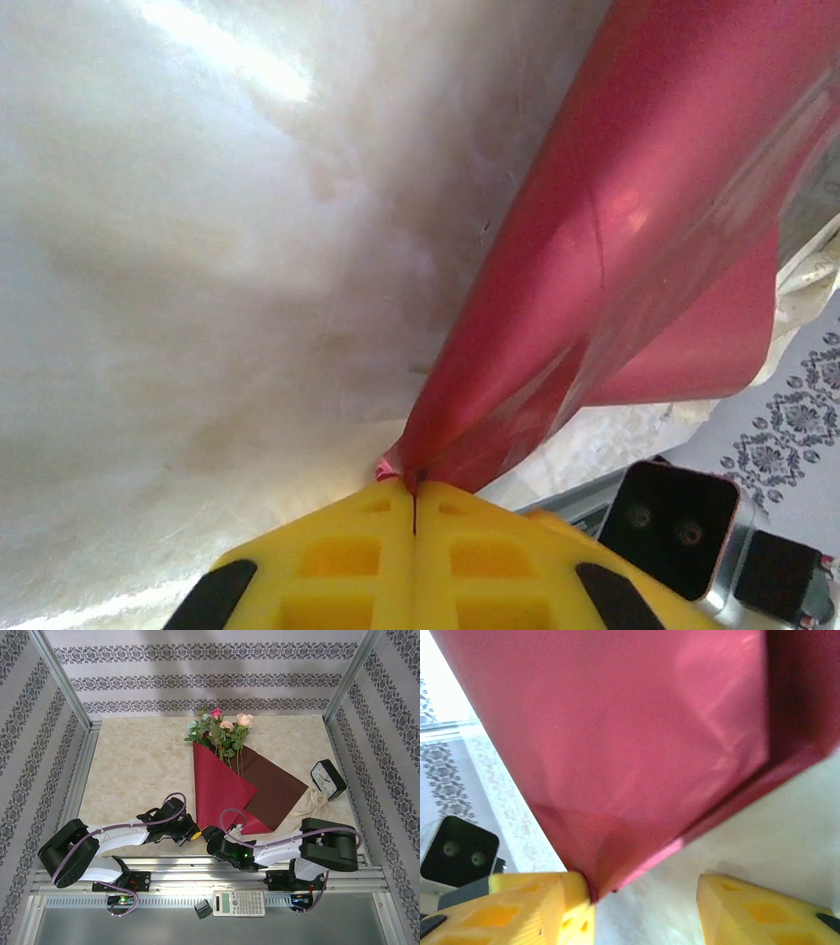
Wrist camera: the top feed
Input: I need the actual distance from the spot at pixel 341,491 to the spot at pixel 716,527, not the on-screen one.
A) 47 mm
B) 120 mm
C) 30 mm
D) 75 mm
Output: B) 120 mm
Input: I want to know how far the spot at pixel 716,527 is from the camera.
A) 266 mm
B) 162 mm
Output: B) 162 mm
Input: Tell me how far into the scene the spot at pixel 106,316 sits, measured from the camera.
A) 7 mm
B) 32 mm
C) 14 mm
D) 69 mm
Output: D) 69 mm
Input: Could you check if the spot at pixel 341,491 is closer to the camera than 72 mm?
A) No
B) Yes
Output: A) No
Input: Tell me how far into the scene the spot at pixel 99,459 sits, measured from the camera.
A) 345 mm
B) 81 mm
C) 167 mm
D) 712 mm
Output: B) 81 mm
Input: Range to the spot at pixel 88,363?
A) 46 mm
B) 71 mm
Output: B) 71 mm
